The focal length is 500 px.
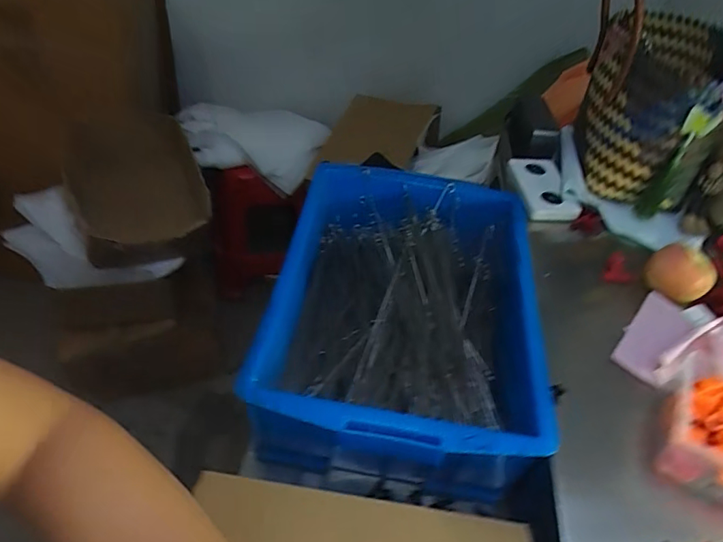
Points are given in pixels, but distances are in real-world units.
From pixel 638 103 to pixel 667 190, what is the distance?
0.131 metres

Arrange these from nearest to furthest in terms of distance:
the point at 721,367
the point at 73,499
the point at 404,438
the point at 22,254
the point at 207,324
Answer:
1. the point at 73,499
2. the point at 404,438
3. the point at 721,367
4. the point at 22,254
5. the point at 207,324

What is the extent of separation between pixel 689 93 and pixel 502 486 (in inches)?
21.22

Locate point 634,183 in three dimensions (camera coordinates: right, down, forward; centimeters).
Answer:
(39.9, -12.8, 72.6)

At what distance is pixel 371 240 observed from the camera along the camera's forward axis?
2.435 feet

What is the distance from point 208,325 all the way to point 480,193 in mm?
929

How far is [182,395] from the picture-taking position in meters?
1.419

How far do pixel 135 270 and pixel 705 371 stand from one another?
43.26 inches

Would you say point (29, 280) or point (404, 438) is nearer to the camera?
point (404, 438)

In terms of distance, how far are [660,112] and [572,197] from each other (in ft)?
0.496

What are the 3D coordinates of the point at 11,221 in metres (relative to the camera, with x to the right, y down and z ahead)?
(-0.839, -0.118, 1.193)

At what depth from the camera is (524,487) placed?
550mm

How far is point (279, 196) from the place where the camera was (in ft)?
4.812

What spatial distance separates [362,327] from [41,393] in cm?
41.0

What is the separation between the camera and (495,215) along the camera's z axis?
2.452ft

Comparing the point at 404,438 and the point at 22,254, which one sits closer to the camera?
the point at 404,438

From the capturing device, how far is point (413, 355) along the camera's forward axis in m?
0.612

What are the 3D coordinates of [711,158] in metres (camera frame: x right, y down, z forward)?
(0.503, -0.161, 0.713)

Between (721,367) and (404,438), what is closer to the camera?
(404,438)

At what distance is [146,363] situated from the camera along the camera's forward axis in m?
1.323

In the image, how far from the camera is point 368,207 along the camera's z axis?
76.3 cm

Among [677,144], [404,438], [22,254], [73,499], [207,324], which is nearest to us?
[73,499]

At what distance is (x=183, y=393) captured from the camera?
4.661 ft
